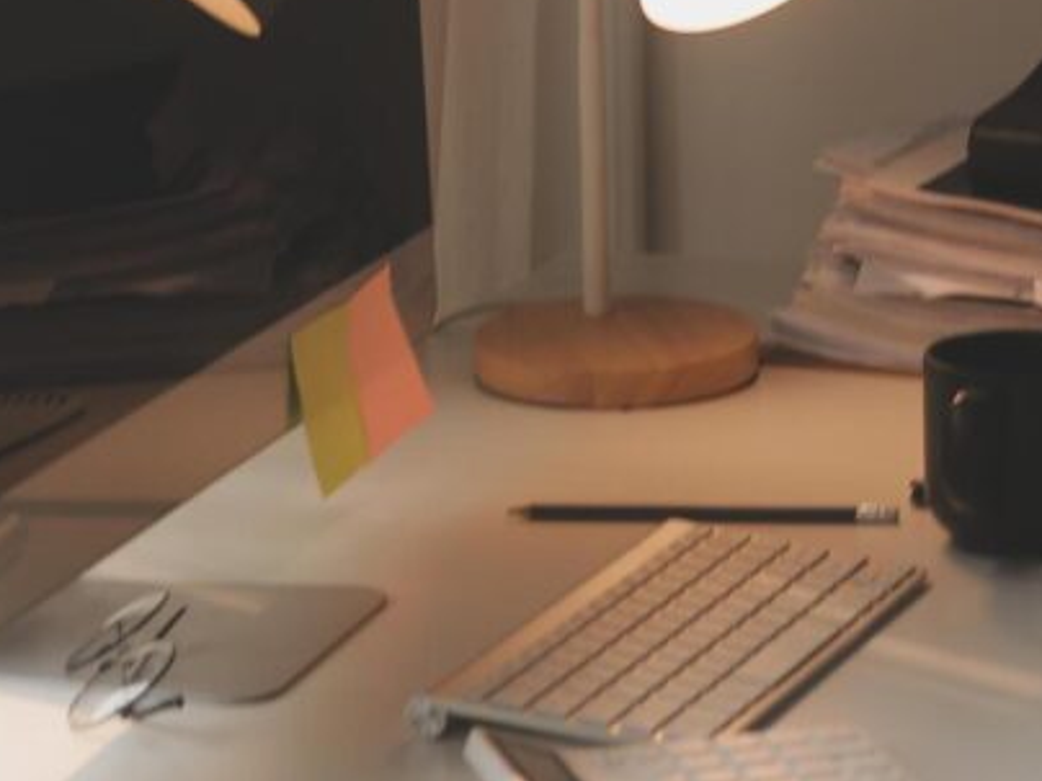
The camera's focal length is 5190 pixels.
the pencil at x=705, y=514 length - 0.19 m
